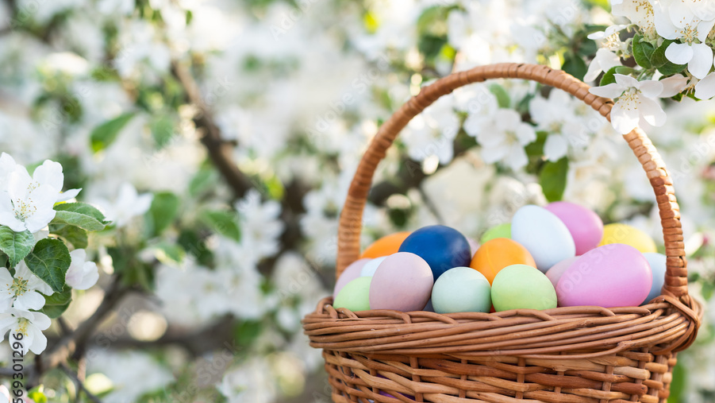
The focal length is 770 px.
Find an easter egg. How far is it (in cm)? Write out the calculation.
Pixel: (606, 278)
Endpoints: (556, 288), (650, 269)
Span in the image = √((650 - 556)² + (288 - 269)²) = 96 px
Physical span ≈ 5.9 cm
Depth = focal length · physical span / span in the image = 770 · 5.9 / 96 = 47.3 cm
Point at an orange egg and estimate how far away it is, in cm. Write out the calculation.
Pixel: (500, 257)
Endpoints: (471, 262), (528, 251)
Span in the image = √((528 - 471)² + (262 - 251)²) = 58 px
Physical span ≈ 3.8 cm
Depth = focal length · physical span / span in the image = 770 · 3.8 / 58 = 50.4 cm
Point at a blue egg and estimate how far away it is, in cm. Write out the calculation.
Pixel: (439, 248)
Endpoints: (405, 239), (470, 256)
Span in the image = √((470 - 405)² + (256 - 239)²) = 67 px
Physical span ≈ 4.6 cm
Depth = focal length · physical span / span in the image = 770 · 4.6 / 67 = 52.9 cm
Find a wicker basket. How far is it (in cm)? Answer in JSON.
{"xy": [503, 366], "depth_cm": 44.4}
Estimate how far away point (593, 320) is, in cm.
42.7
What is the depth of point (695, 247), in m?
0.718
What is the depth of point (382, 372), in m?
0.472
